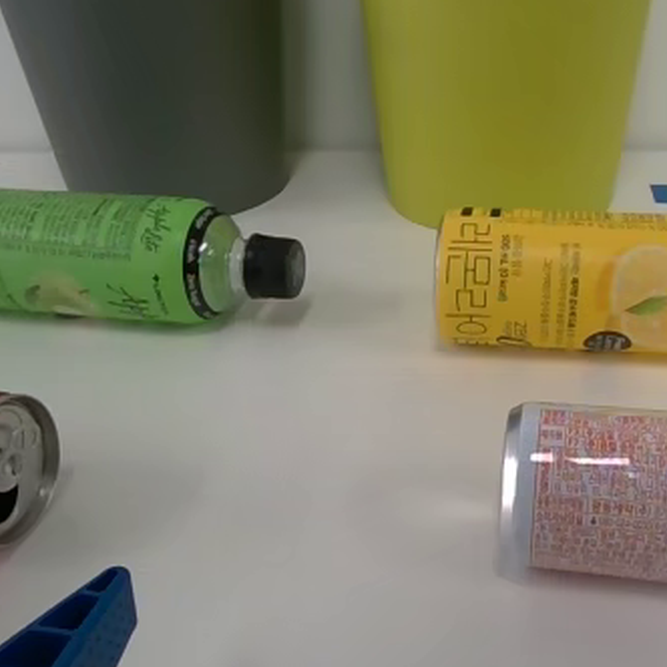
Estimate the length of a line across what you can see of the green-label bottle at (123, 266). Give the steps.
Actual size ≈ 6.3 cm
Edge pixels: (121, 323), (127, 196)
Apparent size = sqrt((127 - 121)^2 + (323 - 196)^2) = 127 px
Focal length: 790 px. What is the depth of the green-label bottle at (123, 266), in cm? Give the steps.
Depth = focal length * actual size / apparent size = 790 * 6.3 / 127 = 39.2 cm
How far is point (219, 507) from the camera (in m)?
0.291
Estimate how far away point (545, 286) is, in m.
0.343
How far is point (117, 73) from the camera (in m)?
0.469
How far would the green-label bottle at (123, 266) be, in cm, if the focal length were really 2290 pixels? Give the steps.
Depth = focal length * actual size / apparent size = 2290 * 6.3 / 127 = 113.6 cm
